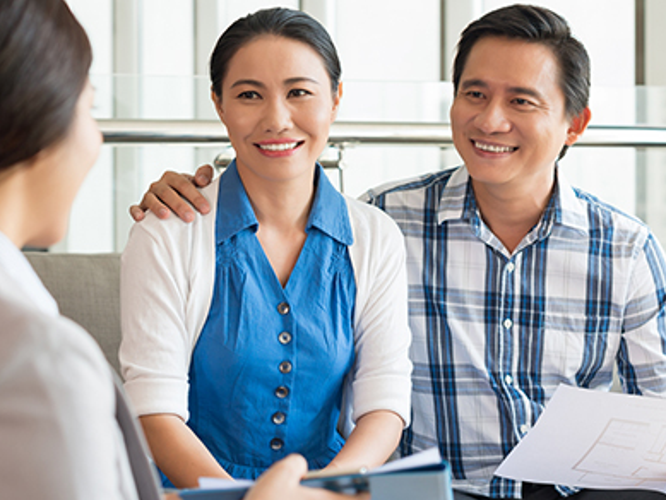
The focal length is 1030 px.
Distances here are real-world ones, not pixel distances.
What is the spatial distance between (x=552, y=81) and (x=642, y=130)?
3.36 ft

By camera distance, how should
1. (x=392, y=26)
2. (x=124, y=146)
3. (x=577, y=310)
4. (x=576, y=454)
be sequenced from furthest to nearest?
1. (x=392, y=26)
2. (x=124, y=146)
3. (x=577, y=310)
4. (x=576, y=454)

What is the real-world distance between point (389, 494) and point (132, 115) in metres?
1.85

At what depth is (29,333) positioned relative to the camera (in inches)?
27.3

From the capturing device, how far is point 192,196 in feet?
5.25

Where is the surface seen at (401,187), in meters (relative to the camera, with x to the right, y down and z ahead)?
(0.13, -0.12, 1.96)

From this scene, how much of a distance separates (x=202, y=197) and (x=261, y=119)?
0.50ft

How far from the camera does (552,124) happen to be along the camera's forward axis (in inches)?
72.0

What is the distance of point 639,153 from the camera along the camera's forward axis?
3.49m

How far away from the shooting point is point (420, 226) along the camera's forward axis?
1.89 meters

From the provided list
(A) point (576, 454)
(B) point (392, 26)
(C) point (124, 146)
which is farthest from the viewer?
(B) point (392, 26)

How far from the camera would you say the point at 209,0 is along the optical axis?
613 cm

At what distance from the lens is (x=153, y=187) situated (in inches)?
64.6

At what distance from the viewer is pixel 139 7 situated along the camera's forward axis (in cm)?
665

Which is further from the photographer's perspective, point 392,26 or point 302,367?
point 392,26

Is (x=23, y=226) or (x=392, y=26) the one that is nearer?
(x=23, y=226)

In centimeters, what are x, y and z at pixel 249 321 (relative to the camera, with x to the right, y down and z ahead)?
(-13, 11, 153)

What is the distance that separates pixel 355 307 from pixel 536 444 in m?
0.36

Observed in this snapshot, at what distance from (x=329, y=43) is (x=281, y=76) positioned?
0.11m

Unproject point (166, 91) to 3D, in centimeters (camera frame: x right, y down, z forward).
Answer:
(-42, -40, 262)

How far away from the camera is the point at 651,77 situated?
370cm

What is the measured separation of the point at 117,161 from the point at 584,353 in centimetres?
140

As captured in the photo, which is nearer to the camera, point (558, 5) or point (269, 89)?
point (269, 89)
